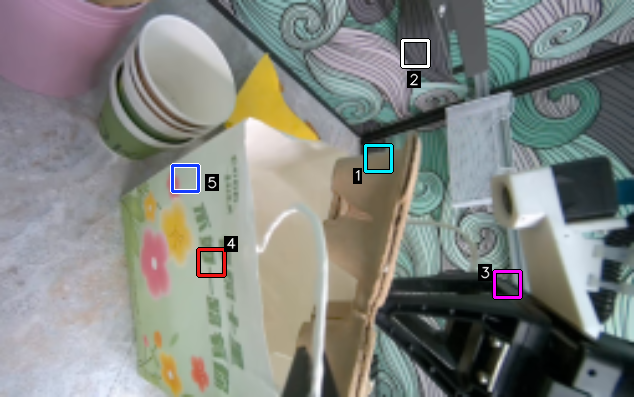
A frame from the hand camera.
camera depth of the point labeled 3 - 7.0 inches
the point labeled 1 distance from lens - 5.9 inches
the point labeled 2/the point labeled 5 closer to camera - The point labeled 5
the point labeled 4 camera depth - 6.6 inches
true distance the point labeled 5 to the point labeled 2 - 26.2 inches
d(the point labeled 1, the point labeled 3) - 5.0 inches
